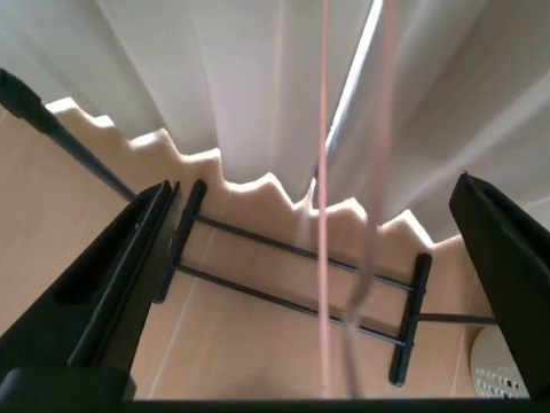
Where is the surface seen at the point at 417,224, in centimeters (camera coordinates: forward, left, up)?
(122.8, -47.4, -5.9)

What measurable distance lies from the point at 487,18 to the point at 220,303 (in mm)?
992

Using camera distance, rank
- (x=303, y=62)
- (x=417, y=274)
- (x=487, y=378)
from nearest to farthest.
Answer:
1. (x=303, y=62)
2. (x=487, y=378)
3. (x=417, y=274)

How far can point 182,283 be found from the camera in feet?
3.880

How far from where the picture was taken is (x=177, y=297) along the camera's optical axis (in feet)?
3.845

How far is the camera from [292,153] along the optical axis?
96.5 cm

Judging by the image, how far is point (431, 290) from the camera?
1.197 metres

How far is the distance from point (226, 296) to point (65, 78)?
768mm

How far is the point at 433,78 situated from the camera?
0.574 m

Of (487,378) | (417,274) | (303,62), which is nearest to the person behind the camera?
(303,62)

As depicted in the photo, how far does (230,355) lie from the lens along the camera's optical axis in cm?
112.7

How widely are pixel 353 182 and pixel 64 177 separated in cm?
96.3

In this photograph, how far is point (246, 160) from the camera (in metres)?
1.096

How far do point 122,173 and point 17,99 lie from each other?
0.947m

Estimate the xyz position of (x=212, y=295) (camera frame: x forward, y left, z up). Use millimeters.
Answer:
(1175, 193, -276)

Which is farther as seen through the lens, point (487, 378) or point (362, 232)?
point (362, 232)

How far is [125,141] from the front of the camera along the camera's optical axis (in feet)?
4.367

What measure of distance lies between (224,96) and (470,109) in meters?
0.458

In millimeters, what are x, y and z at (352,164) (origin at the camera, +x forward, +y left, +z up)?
(900, -187, 101)

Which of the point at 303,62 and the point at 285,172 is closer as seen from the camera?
the point at 303,62

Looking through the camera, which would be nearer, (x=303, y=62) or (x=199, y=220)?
(x=303, y=62)

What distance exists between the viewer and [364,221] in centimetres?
125.3

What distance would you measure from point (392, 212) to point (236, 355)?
625mm
